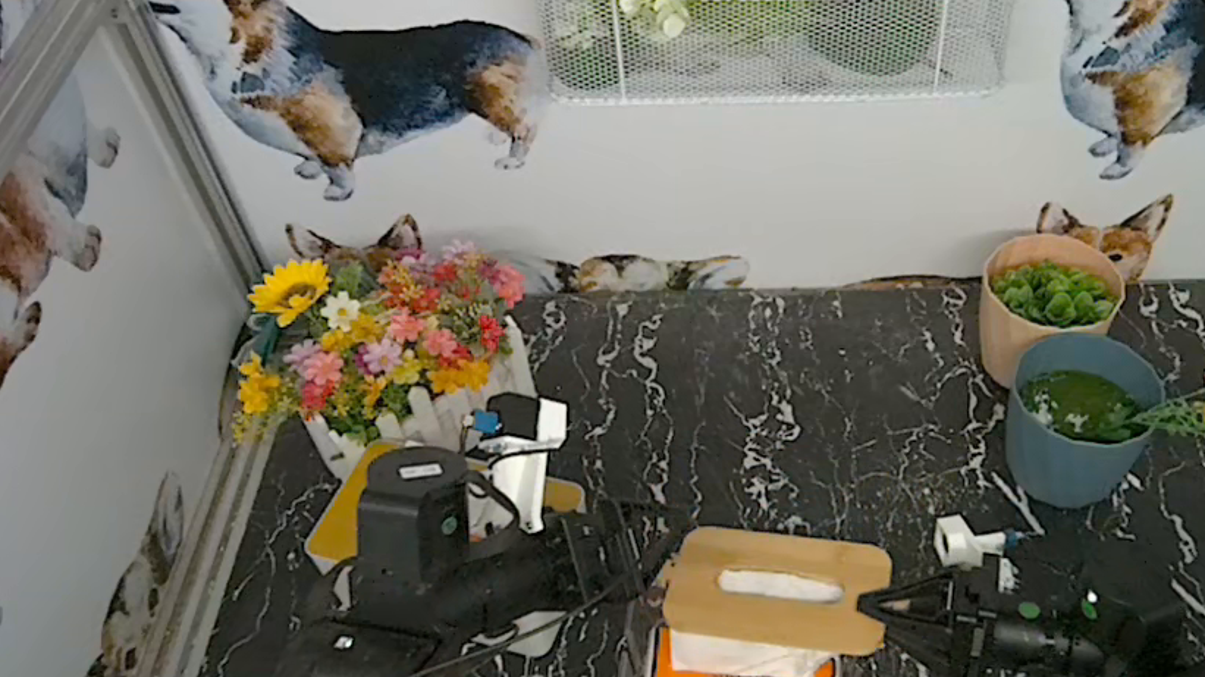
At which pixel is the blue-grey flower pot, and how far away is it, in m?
(1073, 429), 1.031 m
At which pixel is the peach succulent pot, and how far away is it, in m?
(1031, 287), 1.069 m
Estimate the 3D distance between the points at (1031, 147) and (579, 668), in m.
0.69
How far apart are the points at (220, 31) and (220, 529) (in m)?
0.47
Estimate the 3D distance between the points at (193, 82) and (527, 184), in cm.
32.8
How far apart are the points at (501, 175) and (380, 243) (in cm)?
17.6
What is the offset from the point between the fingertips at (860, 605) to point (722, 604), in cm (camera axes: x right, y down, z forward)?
-10.6, 0.0, 0.5
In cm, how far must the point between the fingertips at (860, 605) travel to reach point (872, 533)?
19.9
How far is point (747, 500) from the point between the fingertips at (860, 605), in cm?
24.1
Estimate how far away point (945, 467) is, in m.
1.09
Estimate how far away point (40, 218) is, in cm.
87.2
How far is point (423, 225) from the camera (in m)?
1.20
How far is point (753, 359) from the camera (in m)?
1.19
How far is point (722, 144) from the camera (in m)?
1.13
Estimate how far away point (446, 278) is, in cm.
102.6
